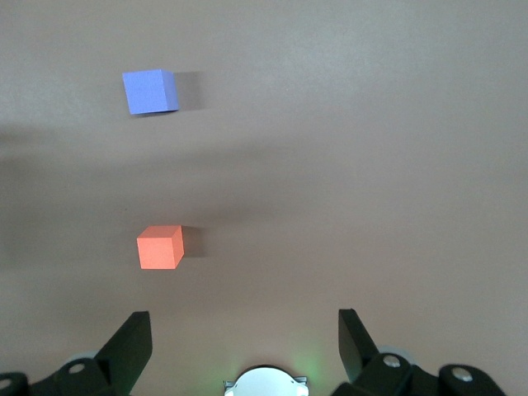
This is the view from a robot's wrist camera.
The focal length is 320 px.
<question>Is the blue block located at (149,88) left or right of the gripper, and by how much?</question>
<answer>Around 16 centimeters left.</answer>
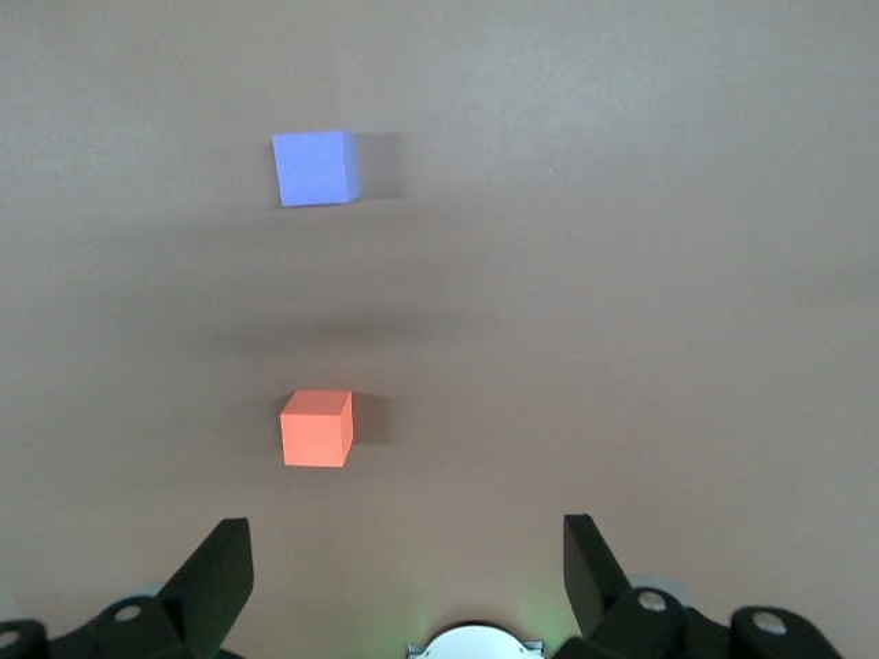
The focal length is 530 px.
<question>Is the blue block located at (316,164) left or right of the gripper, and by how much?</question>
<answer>Around 9 centimeters left.</answer>
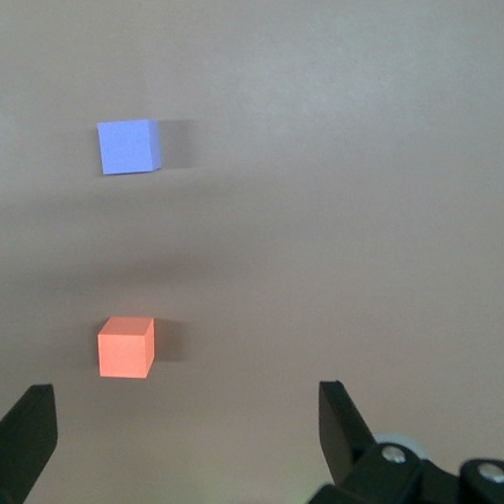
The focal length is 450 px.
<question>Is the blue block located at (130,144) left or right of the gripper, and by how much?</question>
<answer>Around 9 centimeters left.</answer>
